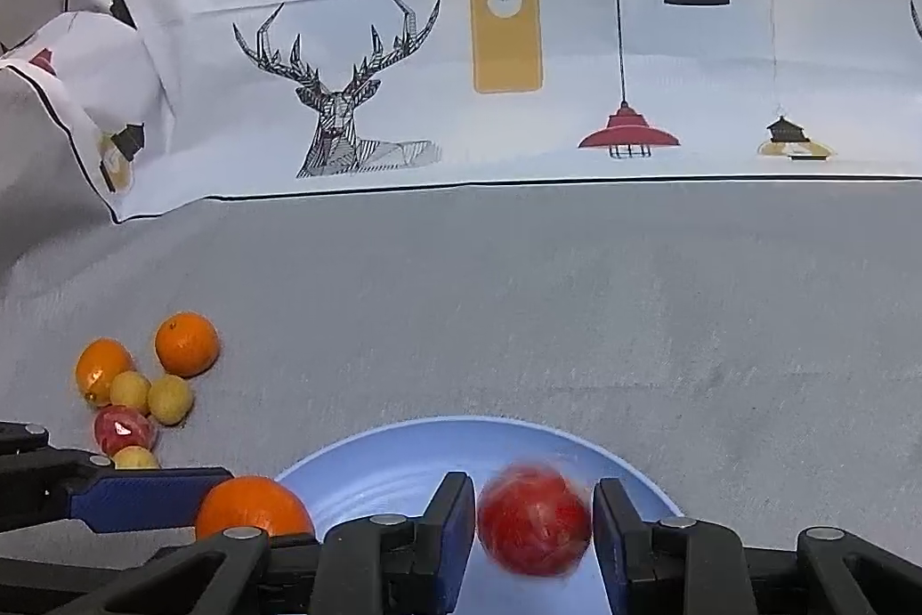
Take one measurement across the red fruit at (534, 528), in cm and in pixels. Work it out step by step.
True size ≈ 2.3 cm
Endpoints: (534, 465), (534, 576)
Size in pixels = 576 - 465 = 111 px
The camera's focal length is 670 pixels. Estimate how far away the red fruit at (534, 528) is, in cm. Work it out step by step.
Distance = focal length × true size / size in pixels = 670 × 2.3 / 111 = 13.9 cm
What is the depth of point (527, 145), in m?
0.530
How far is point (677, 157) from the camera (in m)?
0.500
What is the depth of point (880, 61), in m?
0.507
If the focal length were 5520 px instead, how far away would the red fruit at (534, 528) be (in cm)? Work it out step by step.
Distance = focal length × true size / size in pixels = 5520 × 2.3 / 111 = 114.4 cm
